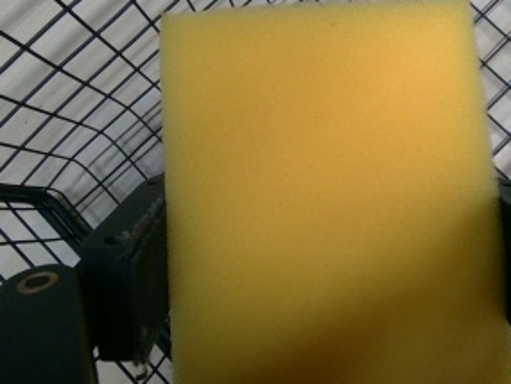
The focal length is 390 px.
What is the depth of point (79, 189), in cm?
14.1
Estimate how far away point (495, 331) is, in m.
0.07
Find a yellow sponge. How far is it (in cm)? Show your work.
Location: (336, 244)
Edges: (168, 205), (493, 189)
Size in pixels = sqrt((493 - 168)^2 + (205 - 189)^2) = 325 px
Actual size ≈ 6.2 cm
Distance from the camera = focal length * actual size / size in pixels = 390 * 6.2 / 325 = 7.4 cm
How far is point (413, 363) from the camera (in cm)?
7.0
